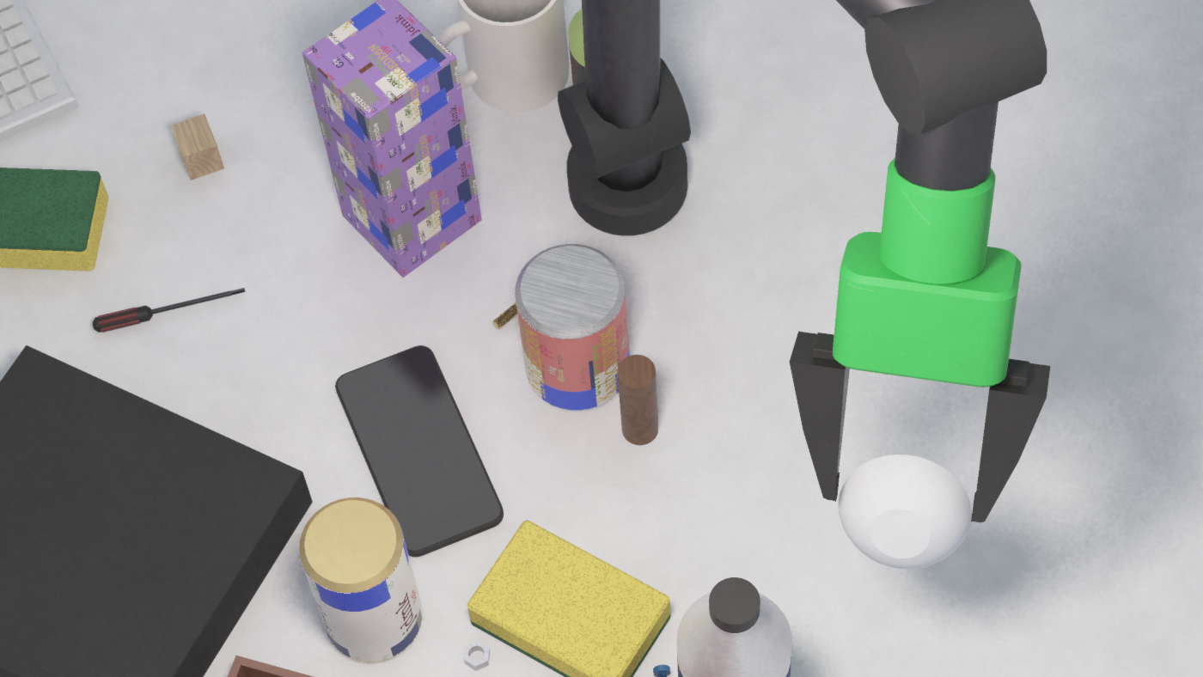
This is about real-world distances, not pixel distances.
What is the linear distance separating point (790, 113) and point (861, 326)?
1.659 ft

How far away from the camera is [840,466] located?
5.607ft

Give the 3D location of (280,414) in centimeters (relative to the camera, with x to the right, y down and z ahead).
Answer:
(-22.6, 5.4, 174.8)

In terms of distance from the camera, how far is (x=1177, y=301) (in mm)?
1762

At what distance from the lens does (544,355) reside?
1676 mm

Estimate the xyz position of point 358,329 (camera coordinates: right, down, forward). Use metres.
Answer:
(-0.174, -0.006, 1.780)

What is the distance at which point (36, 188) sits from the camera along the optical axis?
1811 millimetres

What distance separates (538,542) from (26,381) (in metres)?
0.375

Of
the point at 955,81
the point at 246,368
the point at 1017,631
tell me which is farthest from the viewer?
the point at 246,368

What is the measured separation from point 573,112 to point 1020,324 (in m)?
0.350

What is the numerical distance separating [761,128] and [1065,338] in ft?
0.914

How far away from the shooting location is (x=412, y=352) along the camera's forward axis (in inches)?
69.24

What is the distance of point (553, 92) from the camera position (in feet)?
6.117

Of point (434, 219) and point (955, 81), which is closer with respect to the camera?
point (955, 81)

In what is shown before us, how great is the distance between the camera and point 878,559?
1482mm

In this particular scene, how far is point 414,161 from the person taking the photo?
5.574 ft

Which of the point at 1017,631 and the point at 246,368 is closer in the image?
the point at 1017,631
